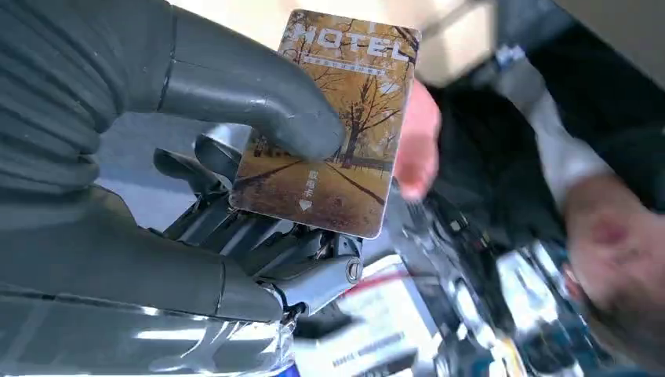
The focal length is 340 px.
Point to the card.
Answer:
(367, 135)

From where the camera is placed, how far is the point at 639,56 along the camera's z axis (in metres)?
0.244

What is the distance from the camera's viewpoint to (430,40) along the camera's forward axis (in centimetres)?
46.7
